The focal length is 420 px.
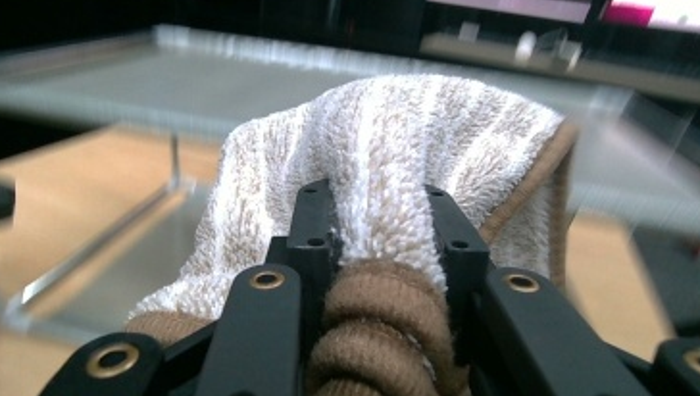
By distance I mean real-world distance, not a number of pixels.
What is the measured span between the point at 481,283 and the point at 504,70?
1.326 metres

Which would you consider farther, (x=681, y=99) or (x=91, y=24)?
(x=91, y=24)

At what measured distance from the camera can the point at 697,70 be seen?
1.421 m

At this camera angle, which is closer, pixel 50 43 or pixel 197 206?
pixel 197 206

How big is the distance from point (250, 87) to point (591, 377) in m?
0.335

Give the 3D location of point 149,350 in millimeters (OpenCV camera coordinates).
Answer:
(-29, 22, 60)

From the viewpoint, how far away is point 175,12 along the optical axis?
4.899 feet

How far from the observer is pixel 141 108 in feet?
0.863

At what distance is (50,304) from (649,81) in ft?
4.831

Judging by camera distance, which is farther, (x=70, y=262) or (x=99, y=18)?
(x=99, y=18)

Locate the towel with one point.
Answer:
[410,135]

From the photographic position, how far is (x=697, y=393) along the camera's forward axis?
54mm

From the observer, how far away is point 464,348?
0.081 metres

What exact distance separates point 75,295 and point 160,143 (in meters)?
0.378

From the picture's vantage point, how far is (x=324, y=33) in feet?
4.540

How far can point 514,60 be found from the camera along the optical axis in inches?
52.58

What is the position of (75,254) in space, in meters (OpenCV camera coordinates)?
(-0.275, 0.057, 0.407)

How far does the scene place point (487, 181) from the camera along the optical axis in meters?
0.127
